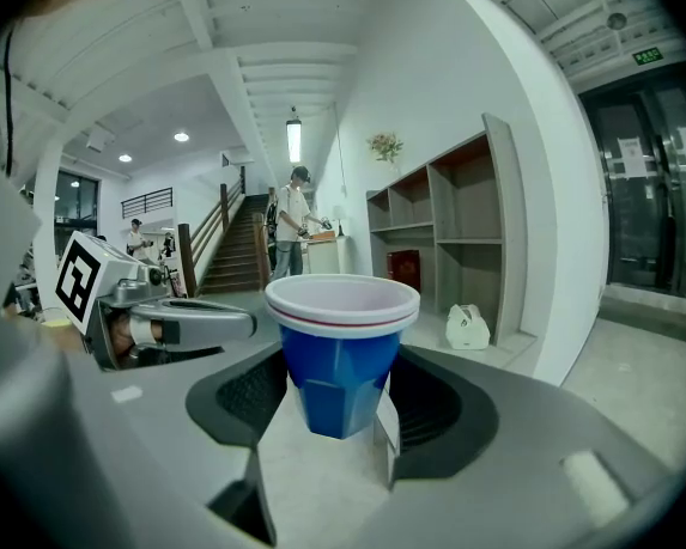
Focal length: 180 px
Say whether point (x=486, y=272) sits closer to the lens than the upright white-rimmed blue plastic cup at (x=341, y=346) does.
no

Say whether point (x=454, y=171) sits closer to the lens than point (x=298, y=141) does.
yes

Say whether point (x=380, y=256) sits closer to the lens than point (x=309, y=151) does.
yes

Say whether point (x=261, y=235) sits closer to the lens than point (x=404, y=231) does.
no

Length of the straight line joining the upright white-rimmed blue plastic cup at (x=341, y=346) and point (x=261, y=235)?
115 in

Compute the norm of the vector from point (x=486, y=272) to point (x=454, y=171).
15 in

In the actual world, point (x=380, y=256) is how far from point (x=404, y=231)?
11 in

